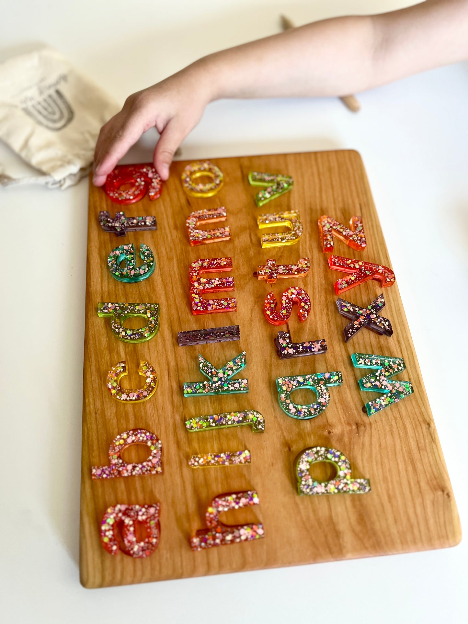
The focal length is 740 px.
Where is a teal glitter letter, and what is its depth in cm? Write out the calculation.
Location: (219, 378)
Edges: (183, 390), (246, 364)
Size in pixels = sqrt((246 - 183)^2 + (390 - 364)^2) = 68 px
Real size: about 4.4 cm
Distance = focal length * real size / size in pixels = 740 * 4.4 / 68 = 47.9 cm
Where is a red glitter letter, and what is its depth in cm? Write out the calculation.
Location: (226, 529)
Edges: (192, 550), (257, 498)
Size in pixels = sqrt((257 - 192)^2 + (550 - 498)^2) = 83 px
Real size: about 5.0 cm
Distance = focal length * real size / size in pixels = 740 * 5.0 / 83 = 44.6 cm
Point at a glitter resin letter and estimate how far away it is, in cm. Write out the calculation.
Location: (227, 421)
Edges: (185, 424), (264, 418)
Size in pixels = sqrt((264 - 185)^2 + (424 - 418)^2) = 79 px
Real size: about 5.0 cm
Distance = focal length * real size / size in pixels = 740 * 5.0 / 79 = 46.8 cm
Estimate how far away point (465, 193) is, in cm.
59.2
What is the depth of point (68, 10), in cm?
70.3
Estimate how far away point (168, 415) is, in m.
0.479
